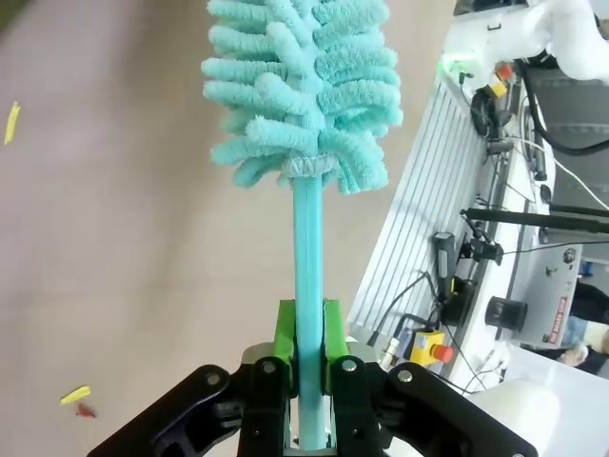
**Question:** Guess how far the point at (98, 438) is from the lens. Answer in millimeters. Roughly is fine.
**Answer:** 224

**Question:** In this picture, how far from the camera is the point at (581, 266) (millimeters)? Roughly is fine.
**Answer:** 2022

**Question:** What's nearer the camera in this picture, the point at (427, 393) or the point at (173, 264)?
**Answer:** point at (427, 393)

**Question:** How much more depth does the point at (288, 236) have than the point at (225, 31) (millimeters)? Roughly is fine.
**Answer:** 224

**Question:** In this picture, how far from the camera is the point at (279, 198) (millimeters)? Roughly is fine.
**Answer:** 319

